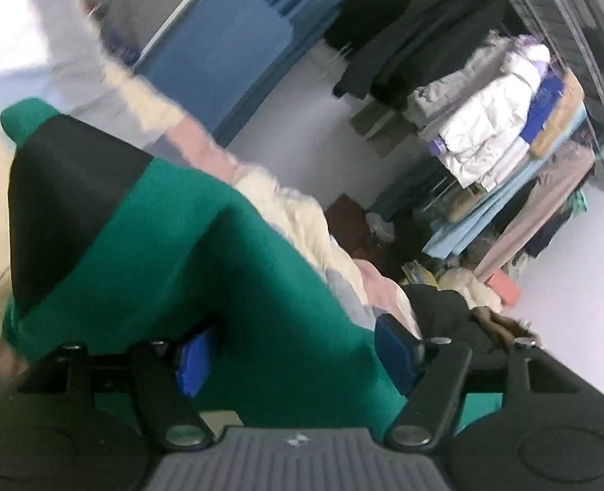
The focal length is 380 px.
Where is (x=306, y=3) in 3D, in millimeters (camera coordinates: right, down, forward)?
(23, -1373, 1847)

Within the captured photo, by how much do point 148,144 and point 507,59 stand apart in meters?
1.537

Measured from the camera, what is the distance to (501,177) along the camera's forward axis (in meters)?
1.469

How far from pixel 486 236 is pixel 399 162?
909 mm

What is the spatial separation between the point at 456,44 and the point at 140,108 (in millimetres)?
1150

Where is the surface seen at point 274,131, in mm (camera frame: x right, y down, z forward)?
(-178, -729, 2361)

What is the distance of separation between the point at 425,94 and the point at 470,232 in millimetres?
729

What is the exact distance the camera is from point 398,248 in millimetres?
2194

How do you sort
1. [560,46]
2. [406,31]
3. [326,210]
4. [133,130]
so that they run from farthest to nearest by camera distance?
[326,210] > [560,46] > [406,31] > [133,130]

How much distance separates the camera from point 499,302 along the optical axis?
210.8cm

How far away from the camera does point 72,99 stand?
0.495 metres

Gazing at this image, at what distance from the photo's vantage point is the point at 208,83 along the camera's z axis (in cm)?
131.8

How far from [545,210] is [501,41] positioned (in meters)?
0.874

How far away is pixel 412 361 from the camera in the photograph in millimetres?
102

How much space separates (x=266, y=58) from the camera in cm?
132.7

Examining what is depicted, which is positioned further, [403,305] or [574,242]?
[574,242]

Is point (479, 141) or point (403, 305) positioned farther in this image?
point (479, 141)

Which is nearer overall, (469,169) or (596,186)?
(469,169)

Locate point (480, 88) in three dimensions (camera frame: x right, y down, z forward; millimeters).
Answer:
(803, -697, 1464)

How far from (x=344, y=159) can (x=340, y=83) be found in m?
1.111

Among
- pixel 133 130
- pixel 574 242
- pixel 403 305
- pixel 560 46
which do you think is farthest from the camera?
pixel 574 242

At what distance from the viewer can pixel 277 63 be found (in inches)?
80.53

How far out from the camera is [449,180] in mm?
1684
